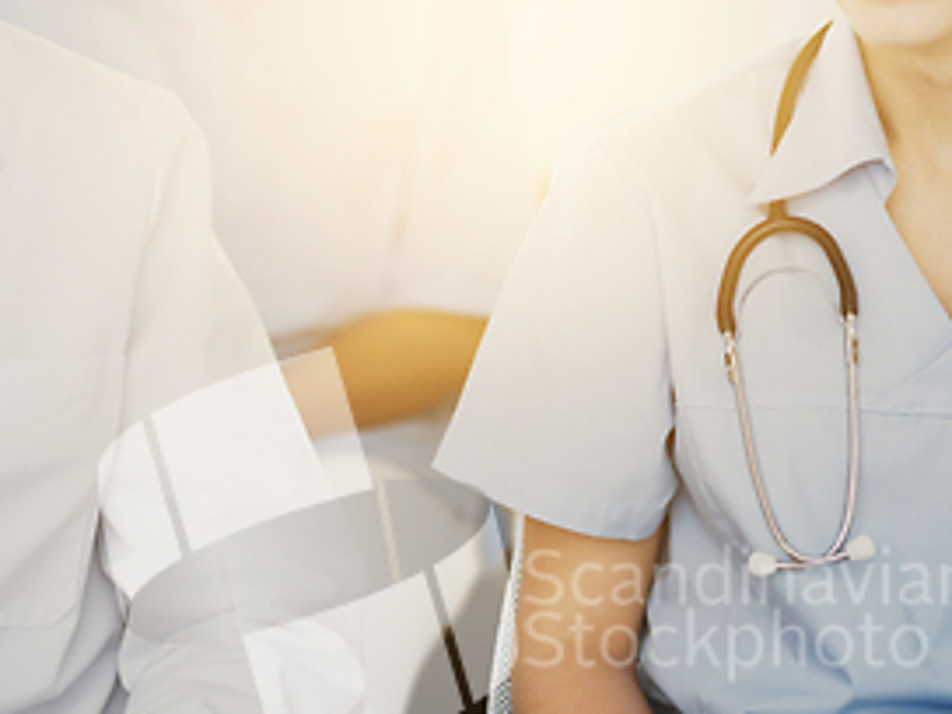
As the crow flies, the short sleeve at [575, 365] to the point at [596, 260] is 0.06 metres.
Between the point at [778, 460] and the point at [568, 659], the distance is 0.16 metres.
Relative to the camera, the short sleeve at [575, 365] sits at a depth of 1.22 metres.
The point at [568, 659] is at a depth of 1.24 metres.
